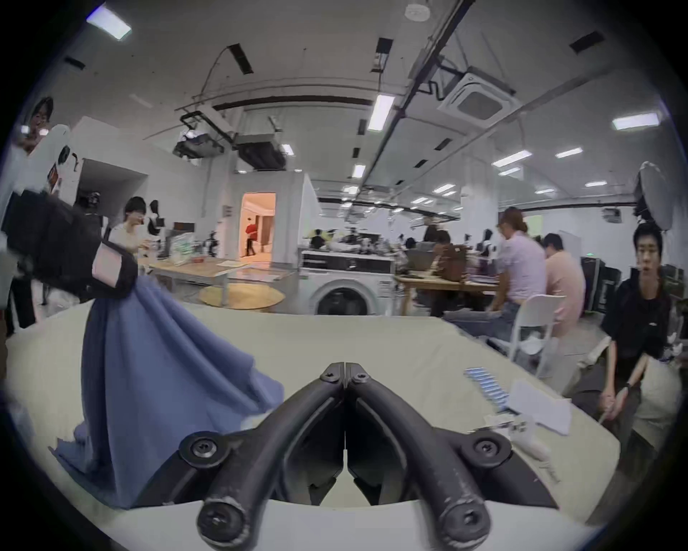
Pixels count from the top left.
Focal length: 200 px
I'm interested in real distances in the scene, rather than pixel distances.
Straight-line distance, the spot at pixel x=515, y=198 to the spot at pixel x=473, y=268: 22.6 feet.
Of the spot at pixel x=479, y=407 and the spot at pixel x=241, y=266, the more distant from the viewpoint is the spot at pixel x=241, y=266.
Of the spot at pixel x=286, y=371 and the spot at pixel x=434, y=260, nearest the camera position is the spot at pixel x=286, y=371.
